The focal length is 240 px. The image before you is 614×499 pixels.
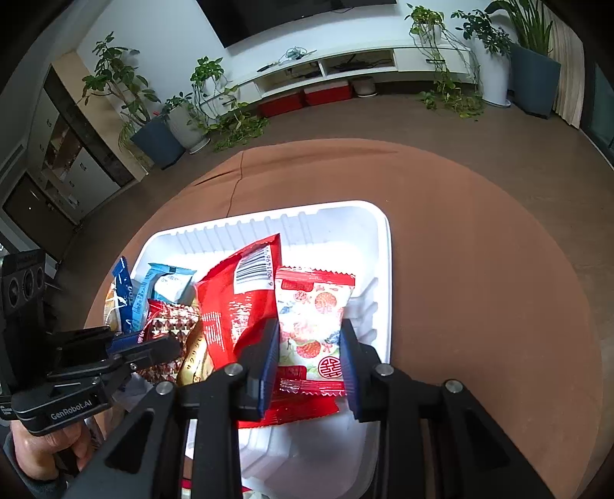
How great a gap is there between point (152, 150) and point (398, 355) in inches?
98.83

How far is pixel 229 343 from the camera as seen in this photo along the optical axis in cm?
11.5

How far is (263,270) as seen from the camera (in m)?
0.129

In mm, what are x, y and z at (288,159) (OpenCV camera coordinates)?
(-23, -135, 282)

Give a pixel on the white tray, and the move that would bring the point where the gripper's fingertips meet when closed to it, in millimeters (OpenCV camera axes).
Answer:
(380, 246), offset (47, -49, 19)

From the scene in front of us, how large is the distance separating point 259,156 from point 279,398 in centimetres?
30.2

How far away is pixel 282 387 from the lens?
0.356 feet

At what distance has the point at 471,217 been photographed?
0.167 meters

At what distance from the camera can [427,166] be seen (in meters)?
0.211

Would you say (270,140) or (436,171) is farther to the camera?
(270,140)

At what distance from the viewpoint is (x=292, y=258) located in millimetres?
201

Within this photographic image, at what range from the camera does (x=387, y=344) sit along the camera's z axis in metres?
0.117

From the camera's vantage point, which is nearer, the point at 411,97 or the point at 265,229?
the point at 265,229

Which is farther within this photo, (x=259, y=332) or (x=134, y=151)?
(x=134, y=151)

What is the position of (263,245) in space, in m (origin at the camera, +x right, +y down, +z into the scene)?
(-0.026, -0.012, 0.138)

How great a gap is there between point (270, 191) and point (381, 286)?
0.184 metres

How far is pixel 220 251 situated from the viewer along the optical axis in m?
0.236

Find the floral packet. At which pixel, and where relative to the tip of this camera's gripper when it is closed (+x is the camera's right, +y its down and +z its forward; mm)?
(313,326), offset (2, -6, -16)

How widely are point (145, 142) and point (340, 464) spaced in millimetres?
2546
